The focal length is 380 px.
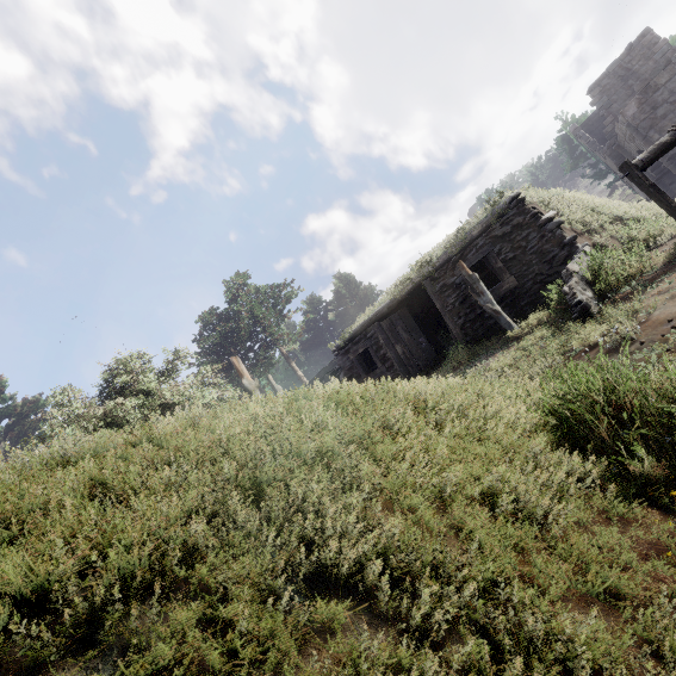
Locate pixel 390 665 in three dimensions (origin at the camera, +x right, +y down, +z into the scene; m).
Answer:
(0.21, 1.33, 1.54)

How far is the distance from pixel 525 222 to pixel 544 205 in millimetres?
873

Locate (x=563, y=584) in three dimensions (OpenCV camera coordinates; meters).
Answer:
(1.17, 1.29, 1.97)

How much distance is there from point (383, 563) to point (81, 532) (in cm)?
135

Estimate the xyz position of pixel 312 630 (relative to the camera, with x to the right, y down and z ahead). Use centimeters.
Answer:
(-11, 127, 164)

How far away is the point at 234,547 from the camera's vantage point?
1896mm

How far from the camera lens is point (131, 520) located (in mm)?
1774

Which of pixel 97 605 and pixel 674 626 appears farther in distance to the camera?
pixel 674 626

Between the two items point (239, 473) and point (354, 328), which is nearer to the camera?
point (239, 473)

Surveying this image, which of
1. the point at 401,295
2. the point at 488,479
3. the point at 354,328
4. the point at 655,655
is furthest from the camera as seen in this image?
the point at 354,328

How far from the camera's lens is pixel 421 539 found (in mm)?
2147

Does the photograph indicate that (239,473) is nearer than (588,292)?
Yes

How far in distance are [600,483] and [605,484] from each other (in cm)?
4

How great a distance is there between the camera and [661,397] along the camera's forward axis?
287cm

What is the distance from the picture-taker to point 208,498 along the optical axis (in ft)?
6.66

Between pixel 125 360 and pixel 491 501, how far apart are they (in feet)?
47.9

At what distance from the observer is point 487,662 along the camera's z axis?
63.9 inches

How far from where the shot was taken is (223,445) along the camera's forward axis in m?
2.35

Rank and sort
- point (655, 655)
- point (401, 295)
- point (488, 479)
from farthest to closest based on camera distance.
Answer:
point (401, 295), point (488, 479), point (655, 655)

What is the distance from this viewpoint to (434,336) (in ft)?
49.7

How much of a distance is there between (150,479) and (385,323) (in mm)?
11920

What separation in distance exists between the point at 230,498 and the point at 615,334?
17.2 feet

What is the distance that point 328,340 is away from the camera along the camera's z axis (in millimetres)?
52474
